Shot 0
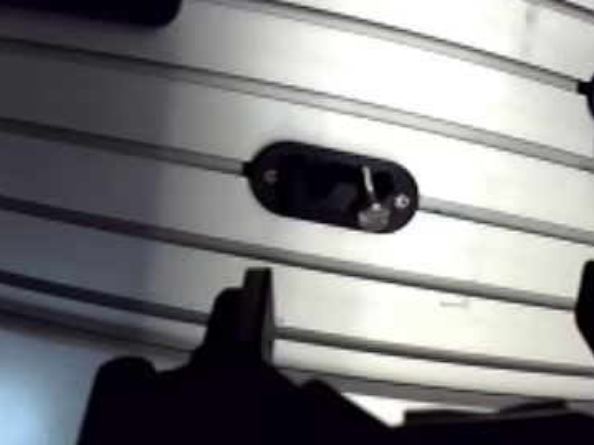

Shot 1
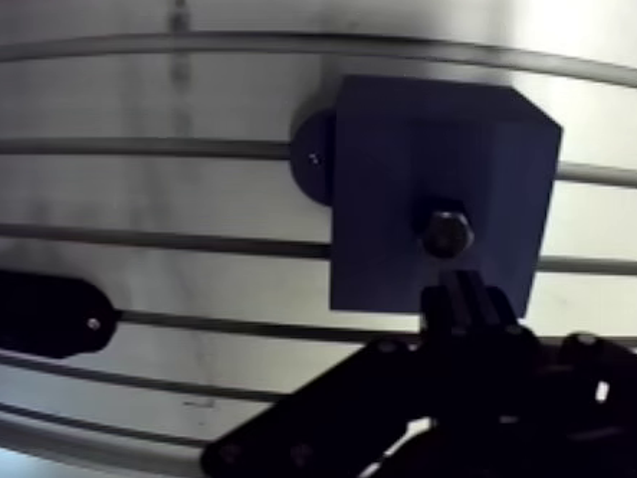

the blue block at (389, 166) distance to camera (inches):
7
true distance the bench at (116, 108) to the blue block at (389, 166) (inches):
6
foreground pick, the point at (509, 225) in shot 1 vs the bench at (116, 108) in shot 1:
point at (509, 225) in shot 1
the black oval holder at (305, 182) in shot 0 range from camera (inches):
15
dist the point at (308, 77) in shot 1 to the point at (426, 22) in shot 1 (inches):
2
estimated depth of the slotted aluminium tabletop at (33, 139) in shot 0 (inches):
15
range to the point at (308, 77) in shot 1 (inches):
9
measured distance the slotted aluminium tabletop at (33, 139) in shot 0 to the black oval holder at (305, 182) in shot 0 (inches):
7
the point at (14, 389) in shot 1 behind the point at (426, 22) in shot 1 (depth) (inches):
5
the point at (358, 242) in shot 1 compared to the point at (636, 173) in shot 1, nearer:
point at (358, 242) in shot 1
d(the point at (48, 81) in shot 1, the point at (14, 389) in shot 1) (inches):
9
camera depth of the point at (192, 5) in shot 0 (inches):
14
